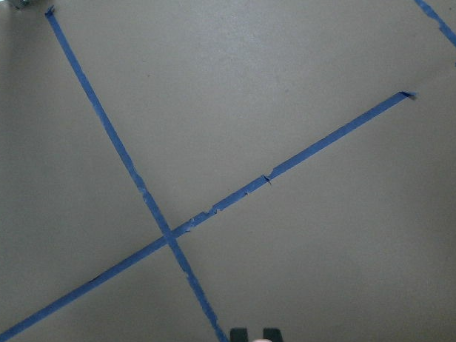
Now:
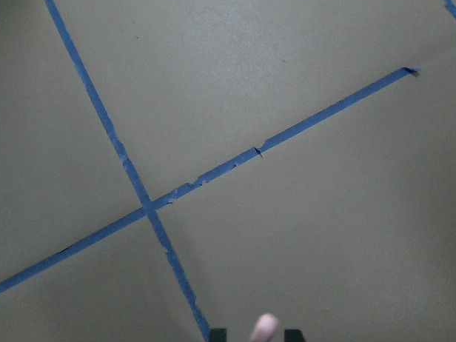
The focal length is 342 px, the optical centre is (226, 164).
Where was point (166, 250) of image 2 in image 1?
[187, 275]
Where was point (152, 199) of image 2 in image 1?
[171, 228]
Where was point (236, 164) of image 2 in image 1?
[247, 192]
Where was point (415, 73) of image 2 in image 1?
[413, 97]
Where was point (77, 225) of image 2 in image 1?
[105, 255]
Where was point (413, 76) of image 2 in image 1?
[411, 100]
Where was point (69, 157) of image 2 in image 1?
[93, 192]
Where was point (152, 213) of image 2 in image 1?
[173, 241]
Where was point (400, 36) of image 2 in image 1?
[396, 61]
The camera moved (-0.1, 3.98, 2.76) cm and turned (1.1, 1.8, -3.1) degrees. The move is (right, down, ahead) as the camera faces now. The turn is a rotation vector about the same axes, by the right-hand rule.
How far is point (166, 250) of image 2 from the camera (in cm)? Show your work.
In image 1: (187, 275)
Lens distortion: small
With the camera's turn undone = (187, 275) rotated by (-1.1, -1.8, 3.1) degrees = (170, 280)
Shift in y = 280 - 250 = 30 px
Pixels from centre = 280 - 164 = 116 px
Depth = (focal length * move down - pixels from centre * move ahead) / shift = (342 * 3.98 - 116 * 2.76) / 30 = (1361.16 - 320.16) / 30 = 1041 / 30 = 34.7 cm
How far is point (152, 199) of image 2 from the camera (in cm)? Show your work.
In image 1: (171, 228)
Lens distortion: small
With the camera's turn undone = (171, 228) rotated by (-1.1, -1.8, 3.1) degrees = (156, 232)
Shift in y = 232 - 199 = 33 px
Pixels from centre = 232 - 164 = 68 px
Depth = (focal length * move down - pixels from centre * move ahead) / shift = (342 * 3.98 - 68 * 2.76) / 33 = (1361.16 - 187.68) / 33 = 1173.48 / 33 = 35.6 cm
